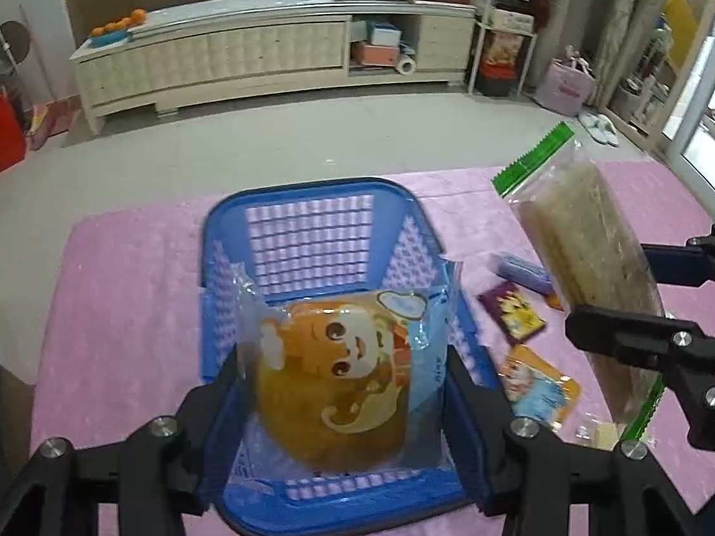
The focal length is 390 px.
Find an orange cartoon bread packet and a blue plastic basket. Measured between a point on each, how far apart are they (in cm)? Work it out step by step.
Orange cartoon bread packet: at (335, 381), depth ≈ 9.5 cm
Blue plastic basket: at (310, 228), depth ≈ 35.2 cm
Offset in the image plane ≈ 5.8 cm
Depth offset = 35.2 - 9.5 = 25.7 cm
Total distance = sqrt(offset in the image plane^2 + depth offset^2) = sqrt(5.8^2 + 25.7^2) = 26.3 cm
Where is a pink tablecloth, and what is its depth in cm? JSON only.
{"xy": [131, 305], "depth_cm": 38.5}
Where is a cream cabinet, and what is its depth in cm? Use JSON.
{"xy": [271, 55], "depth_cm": 140.1}
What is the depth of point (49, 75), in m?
1.37
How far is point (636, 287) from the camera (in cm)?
14.3
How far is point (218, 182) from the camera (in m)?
1.20
